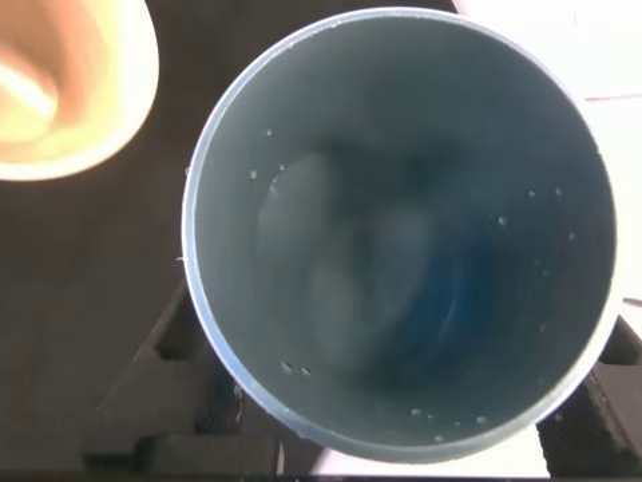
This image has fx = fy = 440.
- Camera-to-spot at pixel <546, 206> range (millimeters)? No need to be exact. Leave out the unit.
= 87
- What is the depth value of the teal cup at <401, 229> (millimeters)? No need to be exact. Leave out the unit.
= 135
- Given 150 mm, is the spot at pixel <19, 326> nearer the camera than that?
= no
- How far from the camera would you say the spot at pixel <546, 48> is (millimeters)? No need to be exact. Leave out the unit.
= 476
- Which is nearer to us in this shot, the spot at pixel <0, 312> or the spot at pixel <483, 194>?
= spot at pixel <483, 194>
- Which is the more distant of the spot at pixel <539, 188> and the spot at pixel <74, 383>?
= spot at pixel <74, 383>
